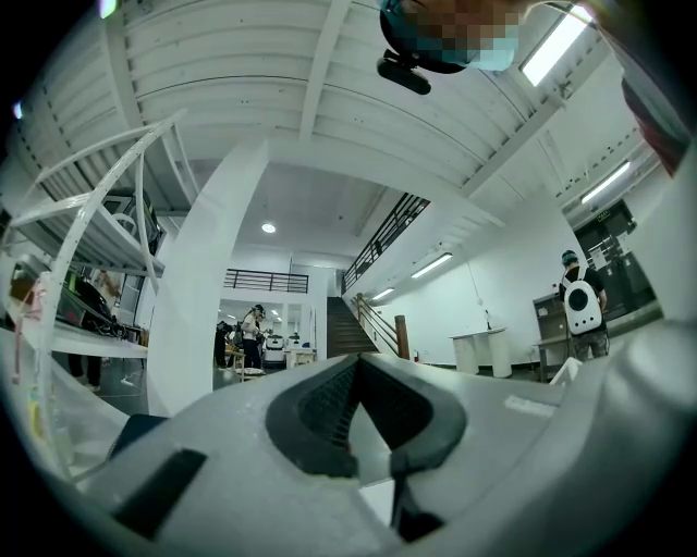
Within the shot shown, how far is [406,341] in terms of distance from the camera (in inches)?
109.40

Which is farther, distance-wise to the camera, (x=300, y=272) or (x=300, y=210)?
(x=300, y=272)

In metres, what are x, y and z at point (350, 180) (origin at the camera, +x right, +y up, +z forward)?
(-0.065, 2.852, 4.469)

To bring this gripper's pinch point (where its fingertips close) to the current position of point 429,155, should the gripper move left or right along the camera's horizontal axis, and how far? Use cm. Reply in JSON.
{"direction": "right", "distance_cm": 82.0}

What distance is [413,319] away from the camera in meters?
4.13

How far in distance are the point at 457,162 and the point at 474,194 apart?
18.64 inches

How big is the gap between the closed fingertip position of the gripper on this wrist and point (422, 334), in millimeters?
4273

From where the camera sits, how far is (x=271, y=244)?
6268mm

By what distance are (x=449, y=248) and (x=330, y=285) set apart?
14.453ft

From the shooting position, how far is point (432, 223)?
245.6 centimetres

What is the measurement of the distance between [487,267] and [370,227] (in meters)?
4.46

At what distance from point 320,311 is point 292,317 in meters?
3.18

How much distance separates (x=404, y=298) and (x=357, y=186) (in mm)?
3658

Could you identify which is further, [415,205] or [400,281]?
[400,281]

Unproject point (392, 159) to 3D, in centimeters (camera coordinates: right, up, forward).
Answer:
(42.4, 123.4, 149.8)

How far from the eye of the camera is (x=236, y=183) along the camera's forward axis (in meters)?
0.79

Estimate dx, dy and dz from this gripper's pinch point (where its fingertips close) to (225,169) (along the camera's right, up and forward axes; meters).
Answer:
(-0.813, 0.737, 0.675)

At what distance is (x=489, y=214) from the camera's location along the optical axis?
6.342 ft

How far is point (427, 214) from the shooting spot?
8.017ft

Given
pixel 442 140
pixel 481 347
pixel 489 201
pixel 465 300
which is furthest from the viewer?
pixel 465 300

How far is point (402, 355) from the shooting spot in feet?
8.75

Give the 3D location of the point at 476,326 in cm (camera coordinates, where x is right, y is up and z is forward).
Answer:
(228.0, -93.9, 253.8)

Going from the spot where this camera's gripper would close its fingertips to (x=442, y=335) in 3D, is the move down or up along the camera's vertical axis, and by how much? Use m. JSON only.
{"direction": "down", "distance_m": 1.254}

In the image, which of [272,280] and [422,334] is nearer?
[422,334]

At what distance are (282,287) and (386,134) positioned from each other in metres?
5.56

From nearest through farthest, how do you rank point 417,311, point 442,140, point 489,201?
point 442,140 < point 489,201 < point 417,311

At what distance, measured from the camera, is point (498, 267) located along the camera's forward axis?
229.2cm
